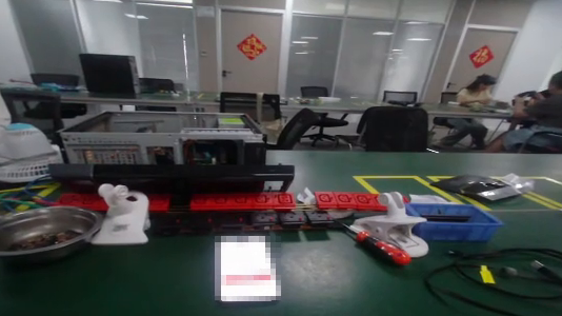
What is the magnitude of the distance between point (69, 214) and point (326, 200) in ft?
1.432

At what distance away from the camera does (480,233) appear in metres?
0.564

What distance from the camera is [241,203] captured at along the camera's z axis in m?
0.602

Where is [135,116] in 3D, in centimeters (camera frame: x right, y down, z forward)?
(-45.5, -16.6, 106.9)

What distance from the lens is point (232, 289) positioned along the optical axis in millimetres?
384

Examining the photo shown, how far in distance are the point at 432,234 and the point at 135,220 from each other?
20.14 inches

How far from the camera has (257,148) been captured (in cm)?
69.9

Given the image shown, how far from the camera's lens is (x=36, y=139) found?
2.629ft

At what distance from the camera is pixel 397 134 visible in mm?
1928

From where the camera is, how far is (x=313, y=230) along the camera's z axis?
1.918 ft

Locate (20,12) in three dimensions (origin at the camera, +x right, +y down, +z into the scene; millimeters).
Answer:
(-3548, -2589, 4933)

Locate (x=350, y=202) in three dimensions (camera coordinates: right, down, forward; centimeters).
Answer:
(13.5, 11.4, 62.2)

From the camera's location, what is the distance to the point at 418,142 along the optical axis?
1909 millimetres

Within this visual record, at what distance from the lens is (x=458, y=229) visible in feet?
1.828
